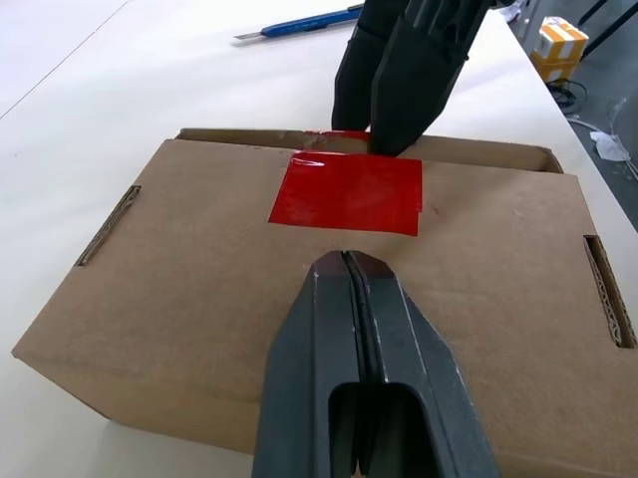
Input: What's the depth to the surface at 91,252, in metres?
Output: 0.113 m
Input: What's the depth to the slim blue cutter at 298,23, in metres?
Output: 0.372 m
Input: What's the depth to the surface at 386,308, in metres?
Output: 0.068 m
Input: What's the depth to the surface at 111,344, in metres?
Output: 0.092 m
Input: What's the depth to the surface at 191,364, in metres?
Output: 0.088 m
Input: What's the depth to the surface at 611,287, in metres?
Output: 0.101 m
